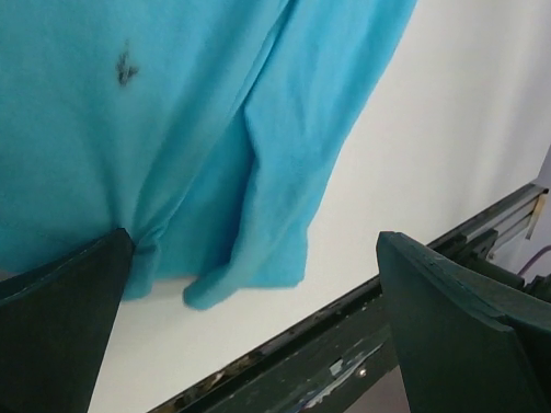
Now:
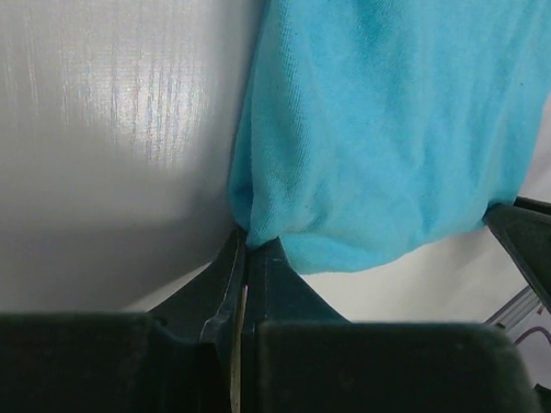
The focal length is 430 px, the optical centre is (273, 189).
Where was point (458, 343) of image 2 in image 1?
on the gripper
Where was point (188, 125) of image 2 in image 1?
out of view
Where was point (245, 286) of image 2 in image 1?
on the gripper
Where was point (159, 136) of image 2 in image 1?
out of view
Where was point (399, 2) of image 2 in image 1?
out of view
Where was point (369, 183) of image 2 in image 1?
out of view
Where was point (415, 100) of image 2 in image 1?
out of view
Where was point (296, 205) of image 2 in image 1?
out of view
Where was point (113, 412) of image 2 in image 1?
on the gripper
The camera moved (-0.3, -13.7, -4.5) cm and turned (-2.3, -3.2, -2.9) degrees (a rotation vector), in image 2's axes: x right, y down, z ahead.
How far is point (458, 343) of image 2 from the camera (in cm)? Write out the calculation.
In image 1: it moves with the camera, so can't triangulate
Depth by eye ≈ 3.3 cm
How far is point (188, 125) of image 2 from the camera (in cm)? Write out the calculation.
In image 1: out of view, so can't triangulate
Depth by eye ≈ 11.6 cm
